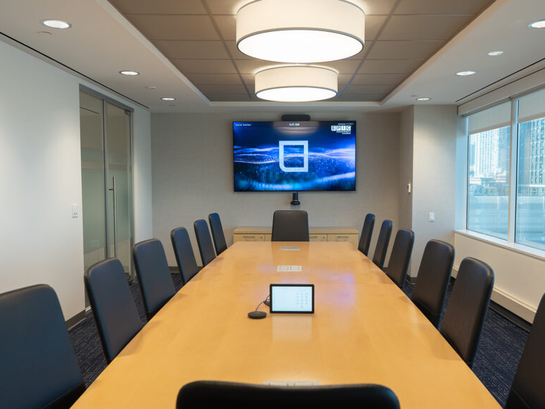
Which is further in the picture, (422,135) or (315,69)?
(422,135)

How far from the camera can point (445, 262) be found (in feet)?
8.57

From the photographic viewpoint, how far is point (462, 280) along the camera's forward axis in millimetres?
2317

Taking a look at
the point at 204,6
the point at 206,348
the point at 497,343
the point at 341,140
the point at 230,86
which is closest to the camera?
the point at 206,348

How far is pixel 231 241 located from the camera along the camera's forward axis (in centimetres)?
750

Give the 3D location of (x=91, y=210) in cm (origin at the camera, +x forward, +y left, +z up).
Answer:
(539, 215, -7)

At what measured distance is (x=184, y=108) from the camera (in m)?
7.12

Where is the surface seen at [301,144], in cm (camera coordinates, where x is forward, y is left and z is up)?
(731, -48, 99)

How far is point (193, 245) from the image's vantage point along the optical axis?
7679mm

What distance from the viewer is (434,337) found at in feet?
6.56

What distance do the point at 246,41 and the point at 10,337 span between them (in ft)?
6.80

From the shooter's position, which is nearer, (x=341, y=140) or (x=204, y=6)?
(x=204, y=6)

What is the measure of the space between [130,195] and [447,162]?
4.73 meters

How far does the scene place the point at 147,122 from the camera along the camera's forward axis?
7.37 metres

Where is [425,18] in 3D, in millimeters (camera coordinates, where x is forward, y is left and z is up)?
(3355, -1168, 1415)

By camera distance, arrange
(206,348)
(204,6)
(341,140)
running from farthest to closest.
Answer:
(341,140) → (204,6) → (206,348)

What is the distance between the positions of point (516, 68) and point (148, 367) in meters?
4.46

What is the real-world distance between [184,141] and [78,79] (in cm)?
265

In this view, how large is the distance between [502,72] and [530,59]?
1.63 ft

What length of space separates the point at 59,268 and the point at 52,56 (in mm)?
2034

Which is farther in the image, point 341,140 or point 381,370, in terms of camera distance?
point 341,140

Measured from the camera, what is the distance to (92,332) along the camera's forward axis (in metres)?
4.62

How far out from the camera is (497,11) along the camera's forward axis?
9.50 ft
